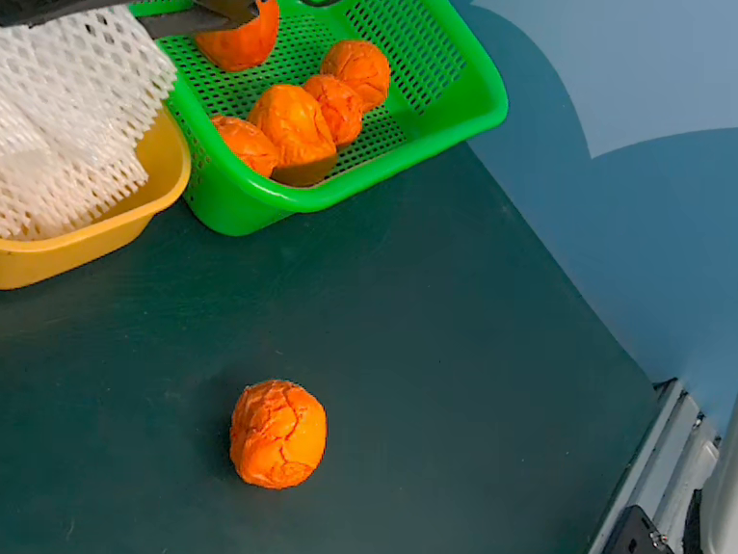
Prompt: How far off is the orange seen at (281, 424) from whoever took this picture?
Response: Around 379 mm.

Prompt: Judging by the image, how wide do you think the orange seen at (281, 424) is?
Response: Around 57 mm.

